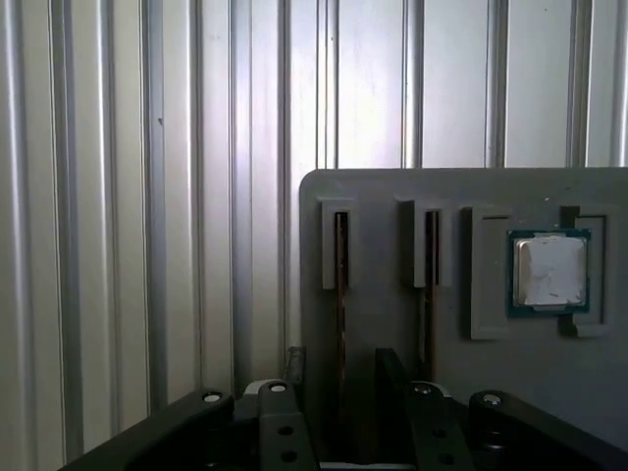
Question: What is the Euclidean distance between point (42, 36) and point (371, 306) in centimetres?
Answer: Approximately 19.0 centimeters.

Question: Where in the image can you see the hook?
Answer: No hook in view, so I can't say.

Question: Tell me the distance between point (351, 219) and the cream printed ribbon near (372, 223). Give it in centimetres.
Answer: I don't see any cream printed ribbon in this image.

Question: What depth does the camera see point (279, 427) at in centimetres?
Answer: 8.9 centimeters, roughly.

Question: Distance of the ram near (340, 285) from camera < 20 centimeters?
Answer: yes

